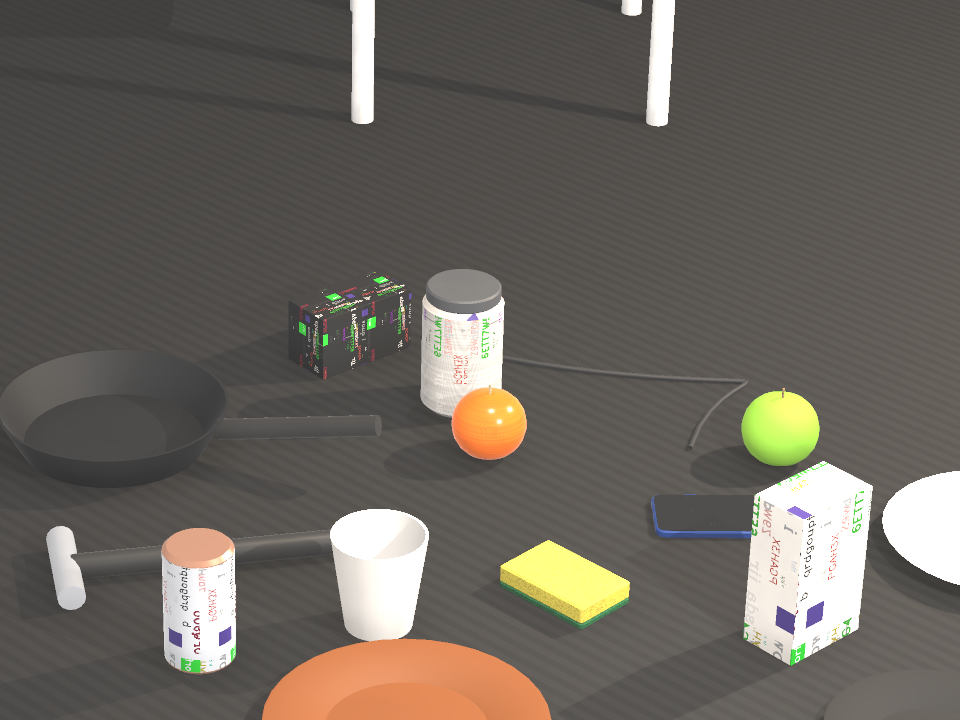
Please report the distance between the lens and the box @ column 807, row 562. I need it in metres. Somewhere near 2.78 m.
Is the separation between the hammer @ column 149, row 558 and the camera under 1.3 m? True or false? False.
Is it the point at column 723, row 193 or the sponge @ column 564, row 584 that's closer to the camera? The sponge @ column 564, row 584 is closest.
